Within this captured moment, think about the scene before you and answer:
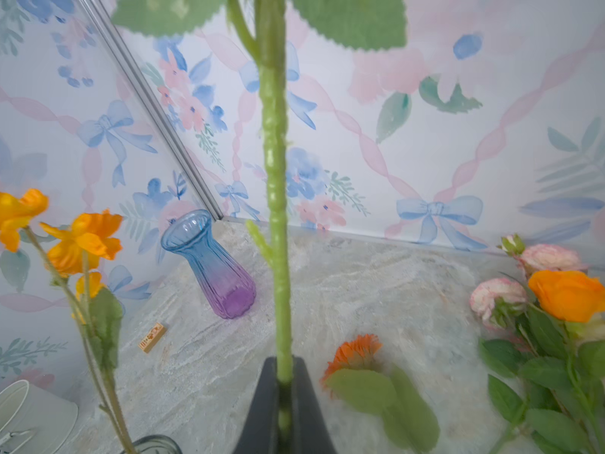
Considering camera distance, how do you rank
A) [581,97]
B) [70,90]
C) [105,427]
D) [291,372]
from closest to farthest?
1. [291,372]
2. [581,97]
3. [105,427]
4. [70,90]

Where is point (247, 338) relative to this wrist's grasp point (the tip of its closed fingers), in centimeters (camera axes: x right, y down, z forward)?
(-11.0, 16.2, 42.1)

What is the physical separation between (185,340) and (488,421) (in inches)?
21.46

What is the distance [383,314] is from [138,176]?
72.5 centimetres

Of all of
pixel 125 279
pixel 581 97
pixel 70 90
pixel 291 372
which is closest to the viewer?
pixel 291 372

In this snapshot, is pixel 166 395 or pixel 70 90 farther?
pixel 70 90

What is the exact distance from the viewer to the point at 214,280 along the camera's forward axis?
0.506 meters

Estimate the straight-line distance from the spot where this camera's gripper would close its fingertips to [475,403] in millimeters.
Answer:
383

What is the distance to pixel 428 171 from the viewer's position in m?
0.477

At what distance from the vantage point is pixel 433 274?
1.643ft

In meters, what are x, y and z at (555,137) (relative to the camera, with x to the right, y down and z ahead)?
(0.341, -0.113, 0.366)

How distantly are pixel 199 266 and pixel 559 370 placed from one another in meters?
0.543

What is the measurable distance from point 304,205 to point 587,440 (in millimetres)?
571

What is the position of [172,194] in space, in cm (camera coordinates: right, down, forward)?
(-42.6, -9.9, 80.9)

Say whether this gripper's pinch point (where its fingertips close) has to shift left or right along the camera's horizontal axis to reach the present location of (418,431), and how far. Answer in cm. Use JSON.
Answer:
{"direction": "right", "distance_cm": 15.6}

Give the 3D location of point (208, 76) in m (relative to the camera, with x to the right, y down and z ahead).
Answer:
(-0.217, -0.320, 0.569)

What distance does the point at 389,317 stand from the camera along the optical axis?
0.462 meters

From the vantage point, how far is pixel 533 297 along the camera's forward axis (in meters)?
0.419

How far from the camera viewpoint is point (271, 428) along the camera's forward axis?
0.062 m

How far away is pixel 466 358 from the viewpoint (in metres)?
0.388

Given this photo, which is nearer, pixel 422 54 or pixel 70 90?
pixel 422 54

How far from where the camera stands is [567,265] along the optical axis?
0.384 m

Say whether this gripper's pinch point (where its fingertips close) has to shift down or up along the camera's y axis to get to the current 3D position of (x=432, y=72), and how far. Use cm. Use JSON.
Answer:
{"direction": "up", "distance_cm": 26.1}

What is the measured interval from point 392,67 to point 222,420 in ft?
1.958

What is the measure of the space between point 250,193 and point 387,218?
1.341 ft

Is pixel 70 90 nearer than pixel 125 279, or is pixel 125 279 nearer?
pixel 70 90

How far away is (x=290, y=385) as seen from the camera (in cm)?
7.7
